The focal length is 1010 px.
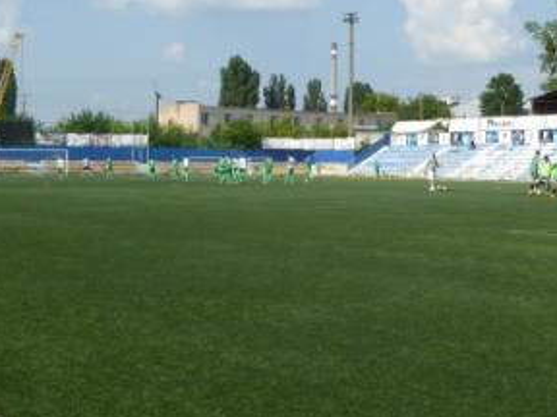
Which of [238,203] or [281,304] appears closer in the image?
[281,304]

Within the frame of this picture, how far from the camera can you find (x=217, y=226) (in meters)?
23.6

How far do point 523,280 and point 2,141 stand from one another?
70.5m

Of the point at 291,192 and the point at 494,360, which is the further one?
the point at 291,192

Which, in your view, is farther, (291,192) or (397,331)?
(291,192)

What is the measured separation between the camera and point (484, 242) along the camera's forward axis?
19.6 m

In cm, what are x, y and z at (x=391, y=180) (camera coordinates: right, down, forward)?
(778, -194, 6943)

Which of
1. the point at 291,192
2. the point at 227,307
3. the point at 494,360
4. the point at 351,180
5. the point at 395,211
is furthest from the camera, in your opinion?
the point at 351,180

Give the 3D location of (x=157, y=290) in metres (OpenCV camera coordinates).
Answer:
(-1.48, 1.00, 12.54)

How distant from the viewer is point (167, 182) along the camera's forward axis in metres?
60.2

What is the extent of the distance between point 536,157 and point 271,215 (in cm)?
1757

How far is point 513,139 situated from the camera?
70010mm

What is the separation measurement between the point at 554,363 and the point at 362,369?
1567 mm

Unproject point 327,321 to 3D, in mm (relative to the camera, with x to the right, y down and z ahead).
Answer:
(497, 1130, 10286)

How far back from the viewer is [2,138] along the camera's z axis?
79301mm

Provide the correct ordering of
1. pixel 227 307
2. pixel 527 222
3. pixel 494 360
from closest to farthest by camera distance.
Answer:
1. pixel 494 360
2. pixel 227 307
3. pixel 527 222

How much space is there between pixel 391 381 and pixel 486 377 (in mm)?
738

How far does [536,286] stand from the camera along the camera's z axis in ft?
42.6

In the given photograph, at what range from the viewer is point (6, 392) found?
721cm

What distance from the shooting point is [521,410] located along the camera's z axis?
6763 mm

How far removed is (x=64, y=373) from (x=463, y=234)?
14755 mm

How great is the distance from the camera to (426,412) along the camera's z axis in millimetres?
6709

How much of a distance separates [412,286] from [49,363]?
5.98 metres
